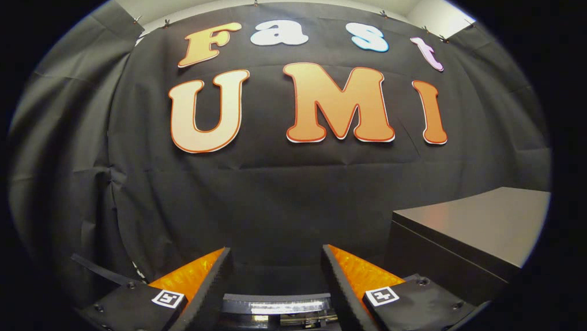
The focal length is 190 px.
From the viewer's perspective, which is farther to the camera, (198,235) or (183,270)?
(198,235)

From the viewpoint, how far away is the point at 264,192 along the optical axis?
55.1cm

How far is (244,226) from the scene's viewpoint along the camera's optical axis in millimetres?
546

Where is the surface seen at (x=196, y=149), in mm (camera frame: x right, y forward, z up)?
(-320, 558, 65)

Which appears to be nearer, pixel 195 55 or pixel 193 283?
pixel 193 283

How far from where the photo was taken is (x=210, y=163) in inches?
21.94

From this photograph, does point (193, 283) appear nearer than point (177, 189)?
Yes

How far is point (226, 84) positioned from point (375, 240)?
0.810 m

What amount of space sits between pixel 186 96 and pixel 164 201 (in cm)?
46.9

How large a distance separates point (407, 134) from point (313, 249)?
0.558 metres

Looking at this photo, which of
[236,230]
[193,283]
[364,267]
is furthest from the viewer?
[236,230]

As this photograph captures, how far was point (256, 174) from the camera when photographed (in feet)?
1.815

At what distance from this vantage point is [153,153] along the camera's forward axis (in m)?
0.566

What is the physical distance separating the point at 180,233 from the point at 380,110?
2.890 feet

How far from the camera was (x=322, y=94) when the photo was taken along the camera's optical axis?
1.841 feet

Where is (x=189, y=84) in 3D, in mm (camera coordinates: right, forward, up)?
(-397, 575, 373)

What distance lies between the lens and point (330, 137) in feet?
1.829

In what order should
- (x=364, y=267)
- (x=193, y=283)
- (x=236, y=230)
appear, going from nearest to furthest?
(x=193, y=283), (x=364, y=267), (x=236, y=230)

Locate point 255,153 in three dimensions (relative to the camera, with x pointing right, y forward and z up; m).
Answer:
(-0.116, 0.555, 0.041)

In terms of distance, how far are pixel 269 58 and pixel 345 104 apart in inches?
13.69

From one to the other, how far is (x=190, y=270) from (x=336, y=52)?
32.26 inches

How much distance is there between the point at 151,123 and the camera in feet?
1.862

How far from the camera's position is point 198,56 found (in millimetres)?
592
